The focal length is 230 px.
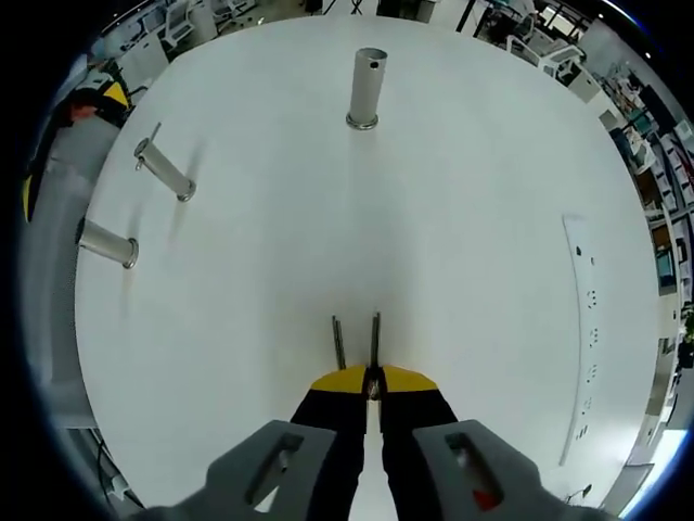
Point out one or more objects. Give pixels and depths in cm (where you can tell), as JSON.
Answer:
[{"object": "white power strip", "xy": [582, 327]}, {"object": "cotter pin", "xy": [376, 340], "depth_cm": 13.0}]

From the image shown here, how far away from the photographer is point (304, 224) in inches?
5.53

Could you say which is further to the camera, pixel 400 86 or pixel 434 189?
pixel 400 86

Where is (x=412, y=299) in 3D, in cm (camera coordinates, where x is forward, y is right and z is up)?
(13.7, 3.1, -2.0)

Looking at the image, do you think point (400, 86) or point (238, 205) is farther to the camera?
point (400, 86)

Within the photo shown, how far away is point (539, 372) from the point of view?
133 mm

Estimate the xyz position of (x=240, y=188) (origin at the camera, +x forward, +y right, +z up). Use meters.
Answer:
(0.142, -0.088, 0.056)

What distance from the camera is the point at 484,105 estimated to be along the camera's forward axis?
188mm

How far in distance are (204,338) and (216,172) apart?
12.4 cm

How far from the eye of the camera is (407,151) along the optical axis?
0.523 ft

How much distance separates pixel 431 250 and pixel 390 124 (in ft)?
0.366

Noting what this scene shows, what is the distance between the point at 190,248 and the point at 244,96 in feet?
0.538

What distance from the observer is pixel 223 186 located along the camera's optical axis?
0.141 meters

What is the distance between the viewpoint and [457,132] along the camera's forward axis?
0.171 m

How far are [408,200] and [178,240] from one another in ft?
0.563

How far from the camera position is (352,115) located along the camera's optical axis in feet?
0.497

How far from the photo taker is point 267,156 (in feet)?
0.489
